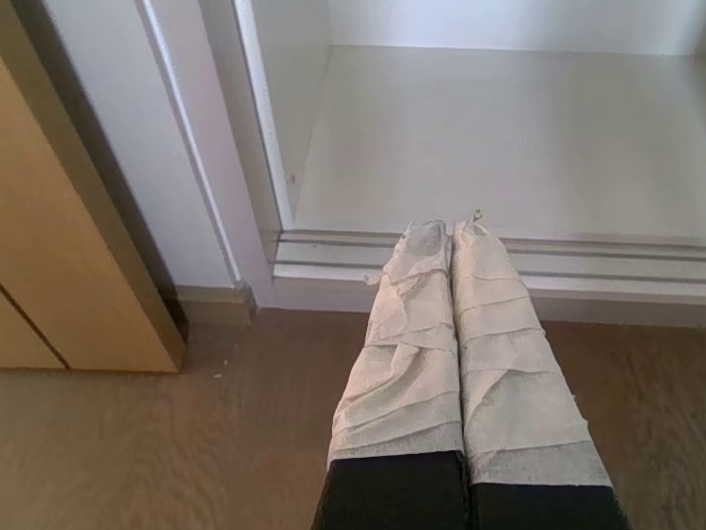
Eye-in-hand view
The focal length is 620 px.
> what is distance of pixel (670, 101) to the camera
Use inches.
43.6 in.
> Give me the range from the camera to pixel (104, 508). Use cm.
78.8 cm.
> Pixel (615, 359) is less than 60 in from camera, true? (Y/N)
Y.
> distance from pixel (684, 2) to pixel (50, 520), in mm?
1320 mm.
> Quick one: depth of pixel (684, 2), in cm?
111.5 cm.
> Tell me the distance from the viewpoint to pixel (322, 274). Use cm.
91.3 cm.
